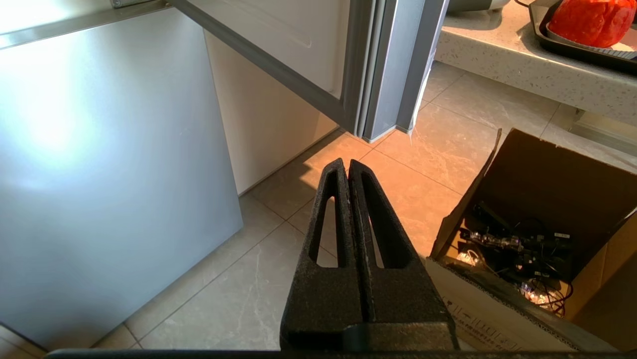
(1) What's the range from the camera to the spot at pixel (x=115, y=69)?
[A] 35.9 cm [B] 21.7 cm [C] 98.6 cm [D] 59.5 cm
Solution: D
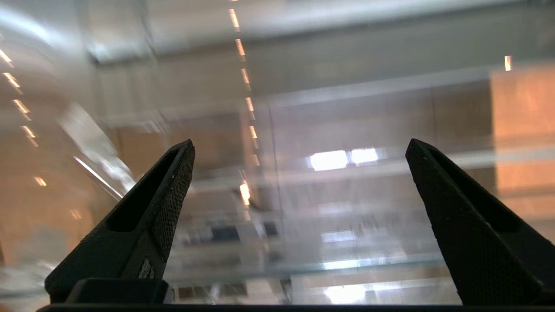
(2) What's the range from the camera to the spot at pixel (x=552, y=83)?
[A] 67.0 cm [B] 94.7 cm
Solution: B
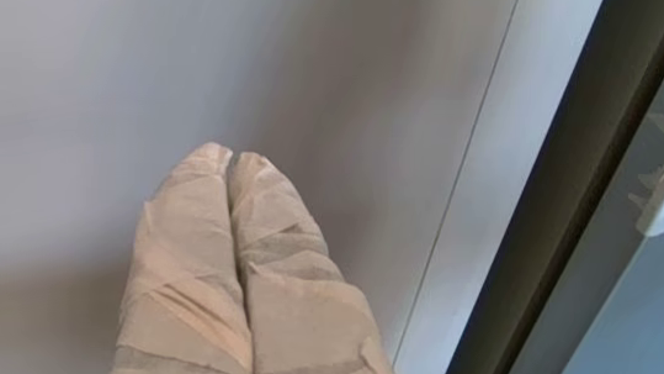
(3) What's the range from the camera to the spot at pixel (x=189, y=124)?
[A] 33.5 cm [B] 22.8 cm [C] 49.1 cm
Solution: C
